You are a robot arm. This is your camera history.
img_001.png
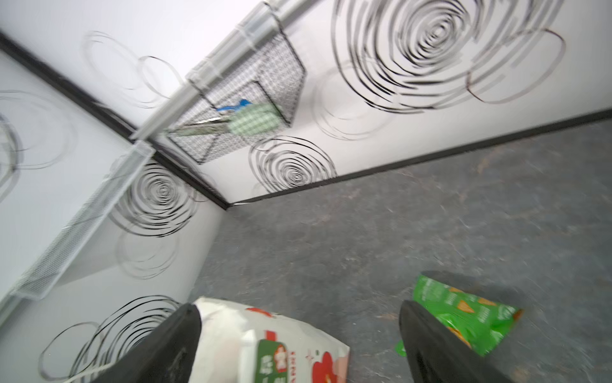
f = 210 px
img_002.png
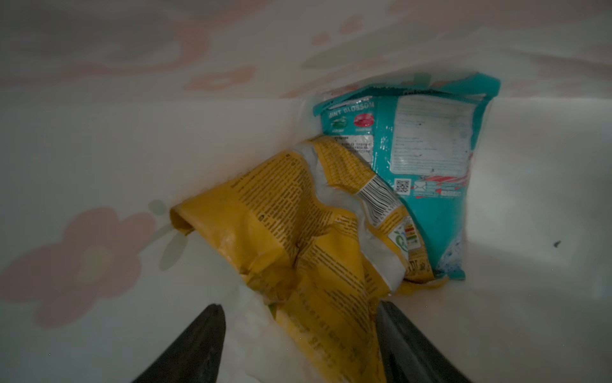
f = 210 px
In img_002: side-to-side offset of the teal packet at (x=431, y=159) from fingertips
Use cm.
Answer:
right by 10.8 centimeters
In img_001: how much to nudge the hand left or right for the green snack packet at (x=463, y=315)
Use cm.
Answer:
right by 21.5 centimeters
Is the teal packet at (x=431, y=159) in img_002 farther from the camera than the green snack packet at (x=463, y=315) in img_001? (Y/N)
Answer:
N
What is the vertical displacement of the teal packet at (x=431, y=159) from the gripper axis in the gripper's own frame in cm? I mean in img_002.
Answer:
up by 3.0 centimeters
